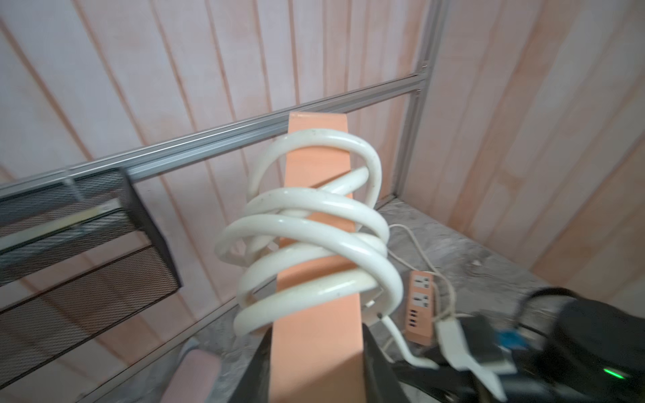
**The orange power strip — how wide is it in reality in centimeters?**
5.4

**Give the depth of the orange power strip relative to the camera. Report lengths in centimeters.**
46.2

